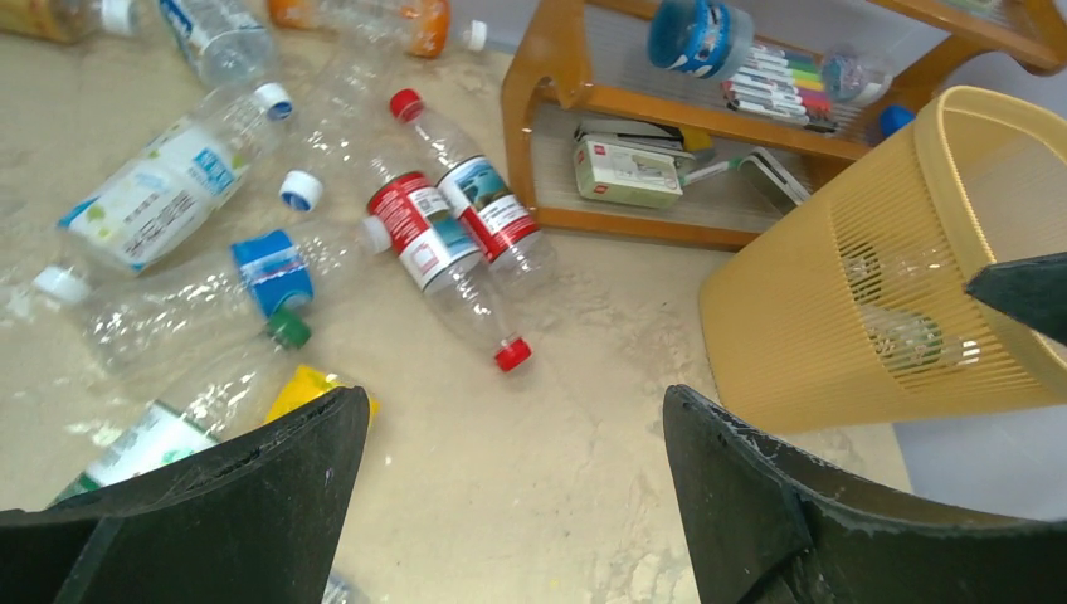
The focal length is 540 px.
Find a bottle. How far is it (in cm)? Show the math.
Pixel: (491, 213)
Opposite edges: (408, 90), (539, 285)
Apparent size = √((539 − 408)² + (285 − 90)²) = 235 px
Physical size ≈ 22.8 cm
Depth = focal length × physical size / apparent size = 540 × 22.8 / 235 = 52.4 cm
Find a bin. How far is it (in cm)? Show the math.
Pixel: (849, 336)
Opposite edges: (876, 148), (903, 420)
Apparent size = √((903 − 876)² + (420 − 148)²) = 273 px
Physical size ≈ 21.7 cm
Depth = focal length × physical size / apparent size = 540 × 21.7 / 273 = 42.9 cm
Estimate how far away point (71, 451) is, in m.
0.365
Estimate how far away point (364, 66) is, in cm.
51.4
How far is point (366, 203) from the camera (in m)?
0.487
